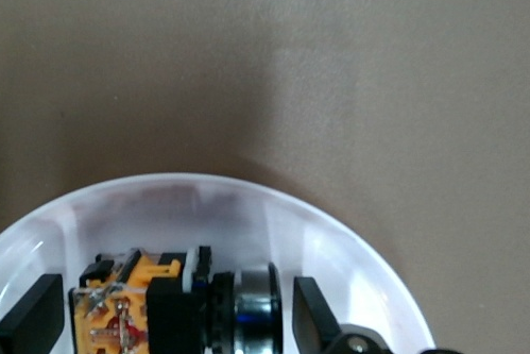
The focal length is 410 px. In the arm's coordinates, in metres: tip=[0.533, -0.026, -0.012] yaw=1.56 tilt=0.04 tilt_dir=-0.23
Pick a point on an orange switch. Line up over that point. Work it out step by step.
Orange switch: at (170, 316)
Spot straight below the gripper: (182, 288)
Offset right in the picture ~ -0.001 m
Offset up in the picture ~ 0.012 m, ignoring height (the point only appears below the landing spot because of the viewpoint)
Picture right, in the arm's axes = (cos(yaw), sin(yaw)) = (cos(1.56), sin(1.56)) = (0.011, 1.000)
Picture up, in the arm's axes = (-sin(yaw), cos(yaw)) = (-1.000, 0.011)
Move = offset right * picture right + offset up * picture up = -0.001 * (0.011, 1.000) + 0.012 * (-1.000, 0.011) = (-0.012, -0.001) m
Target = tip + move = (0.533, -0.026) + (-0.012, -0.001) = (0.521, -0.027) m
Distance to move = sqrt((-0.012)**2 + (-0.001)**2) = 0.012 m
Already lined up (within 0.02 m)? 0.012 < 0.02, so yes
